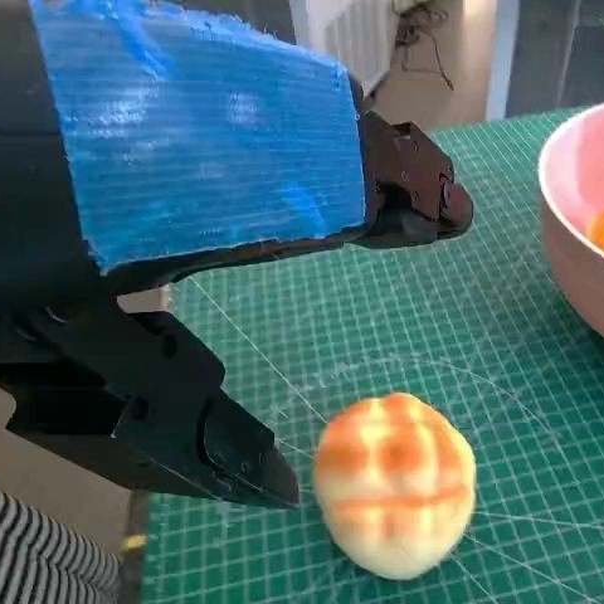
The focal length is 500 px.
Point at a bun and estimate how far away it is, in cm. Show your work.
Pixel: (395, 483)
Edge pixels: (330, 420), (454, 545)
Size in the image = √((454 - 330)² + (545 - 420)²) = 176 px
Actual size ≈ 7.2 cm
Depth = focal length × actual size / size in the image = 500 × 7.2 / 176 = 20.5 cm
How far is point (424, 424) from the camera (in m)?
0.210
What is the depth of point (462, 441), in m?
0.216
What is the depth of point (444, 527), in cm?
19.0
